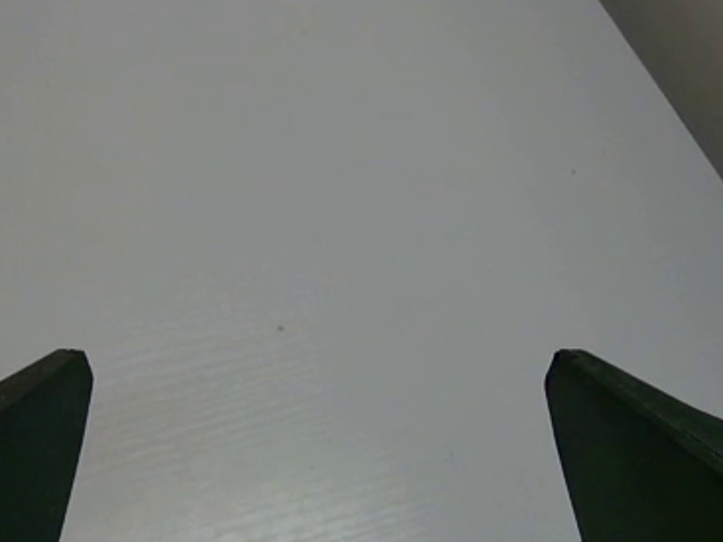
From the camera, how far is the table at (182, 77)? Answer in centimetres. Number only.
36.3

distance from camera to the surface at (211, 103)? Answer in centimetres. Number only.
36.2

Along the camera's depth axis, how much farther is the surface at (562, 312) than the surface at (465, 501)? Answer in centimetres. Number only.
7.1

